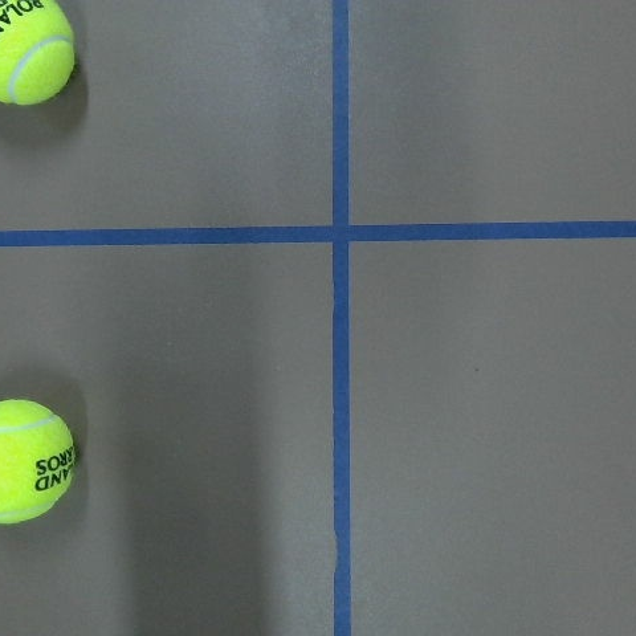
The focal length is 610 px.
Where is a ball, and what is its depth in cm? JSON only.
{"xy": [12, 451], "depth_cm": 32.7}
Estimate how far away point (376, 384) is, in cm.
37.6
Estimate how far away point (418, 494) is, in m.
0.37
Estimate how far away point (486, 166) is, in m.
0.38
